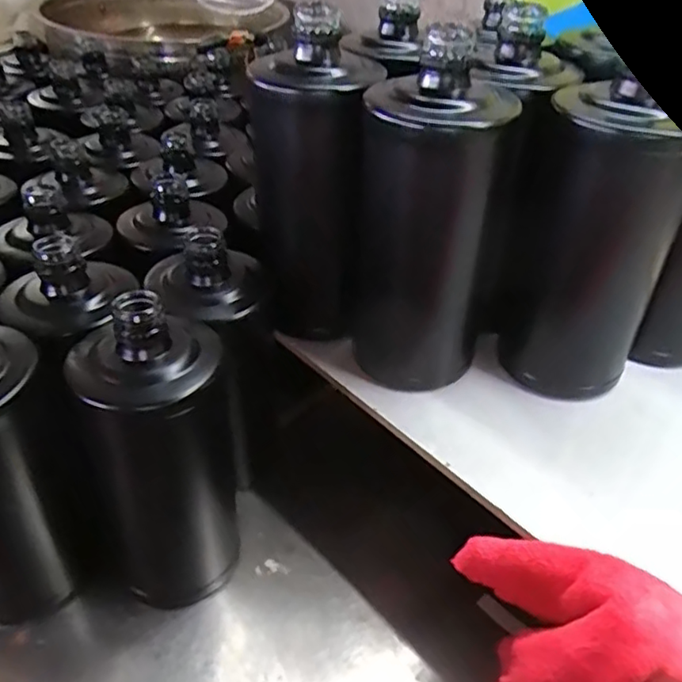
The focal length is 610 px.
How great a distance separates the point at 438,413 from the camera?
1.222ft

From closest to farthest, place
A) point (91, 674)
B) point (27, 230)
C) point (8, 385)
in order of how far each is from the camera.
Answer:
point (8, 385) < point (91, 674) < point (27, 230)

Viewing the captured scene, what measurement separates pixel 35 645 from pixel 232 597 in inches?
4.57

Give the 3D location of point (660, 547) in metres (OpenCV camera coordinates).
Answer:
(0.163, 0.105, 0.310)

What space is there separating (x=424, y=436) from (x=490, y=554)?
0.243 ft

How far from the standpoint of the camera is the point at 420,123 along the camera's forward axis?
297 millimetres

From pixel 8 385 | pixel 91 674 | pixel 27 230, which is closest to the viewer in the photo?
pixel 8 385

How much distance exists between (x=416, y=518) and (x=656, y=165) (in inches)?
10.97

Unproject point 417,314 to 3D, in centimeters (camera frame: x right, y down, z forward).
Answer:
(4.8, -1.6, 37.8)

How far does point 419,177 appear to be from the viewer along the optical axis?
0.321 meters

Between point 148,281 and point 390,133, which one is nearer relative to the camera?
point 390,133

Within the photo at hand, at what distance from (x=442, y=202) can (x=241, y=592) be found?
273 mm

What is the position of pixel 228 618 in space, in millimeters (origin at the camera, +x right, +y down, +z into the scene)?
(-70, 172, 377)

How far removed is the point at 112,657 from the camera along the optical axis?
360mm

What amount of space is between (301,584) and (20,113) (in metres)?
0.449

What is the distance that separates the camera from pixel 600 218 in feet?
1.084

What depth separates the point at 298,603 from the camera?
1.282 feet

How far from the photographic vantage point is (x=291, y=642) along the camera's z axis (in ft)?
1.210

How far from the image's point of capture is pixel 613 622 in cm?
24.5

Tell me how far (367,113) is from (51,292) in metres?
0.200

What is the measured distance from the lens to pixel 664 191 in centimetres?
30.9

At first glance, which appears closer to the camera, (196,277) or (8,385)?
(8,385)

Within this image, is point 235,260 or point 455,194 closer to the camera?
point 455,194
